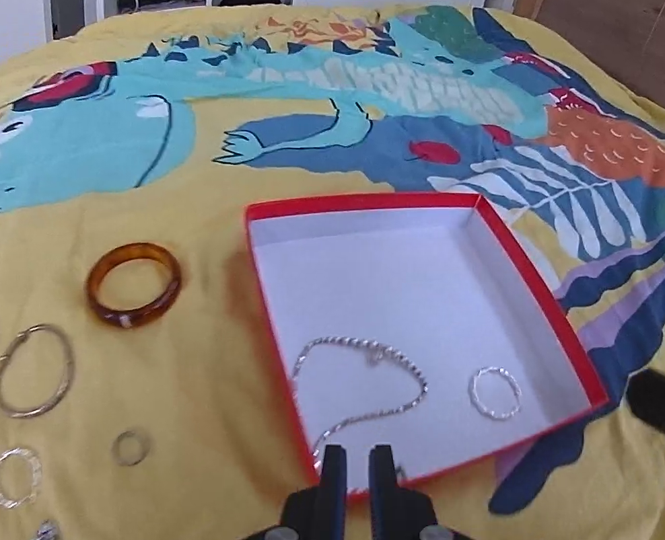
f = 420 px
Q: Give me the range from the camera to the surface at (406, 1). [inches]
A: Roughly 50.7in from the viewpoint.
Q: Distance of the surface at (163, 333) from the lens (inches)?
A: Roughly 10.1in from the viewpoint.
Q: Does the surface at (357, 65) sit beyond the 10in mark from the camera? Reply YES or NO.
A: YES
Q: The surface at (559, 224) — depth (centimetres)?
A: Around 39.8cm.
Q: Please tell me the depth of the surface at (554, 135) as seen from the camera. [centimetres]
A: 57.3cm.
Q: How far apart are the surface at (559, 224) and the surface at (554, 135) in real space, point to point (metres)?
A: ~0.268m
